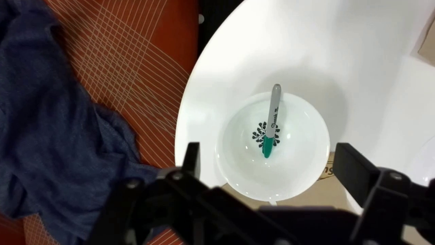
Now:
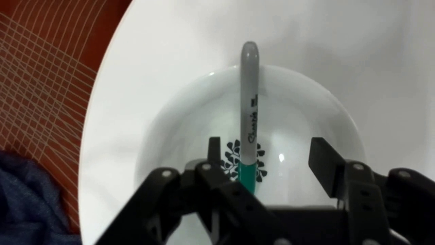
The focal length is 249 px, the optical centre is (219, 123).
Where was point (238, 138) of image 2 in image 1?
[266, 121]
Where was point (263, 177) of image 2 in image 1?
[277, 143]
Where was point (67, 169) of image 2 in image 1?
[139, 120]
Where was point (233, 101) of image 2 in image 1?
[265, 103]
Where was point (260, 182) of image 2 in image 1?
[275, 145]
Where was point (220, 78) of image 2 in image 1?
[261, 96]
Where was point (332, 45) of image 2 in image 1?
[329, 71]
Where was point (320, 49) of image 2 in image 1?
[321, 73]
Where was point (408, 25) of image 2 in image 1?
[379, 62]
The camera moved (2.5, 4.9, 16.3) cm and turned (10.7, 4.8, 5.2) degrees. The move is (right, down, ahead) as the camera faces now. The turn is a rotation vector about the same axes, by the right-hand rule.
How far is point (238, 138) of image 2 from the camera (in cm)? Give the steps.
In image 1: (266, 121)
Lens distortion: small
Corrected for the turn = (266, 121) rotated by (-10.7, -4.8, -5.2) degrees = (247, 164)
Disparity in y = 164 − 138 = 26 px
Pixels from centre = 164 − 123 = 41 px
Depth = (focal length × move down − pixels from centre × move ahead) ÷ disparity = (249 × 4.9 − 41 × 16.3) ÷ 26 = (1220.1 − 668.3) ÷ 26 = 551.8 ÷ 26 = 21.2 cm
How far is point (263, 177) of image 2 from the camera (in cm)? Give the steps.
In image 1: (277, 143)
Lens distortion: small
Corrected for the turn = (277, 143) rotated by (-10.7, -4.8, -5.2) degrees = (261, 186)
Disparity in y = 186 − 177 = 9 px, too small to triangulate
Depth by eye ≈ 21.4 cm
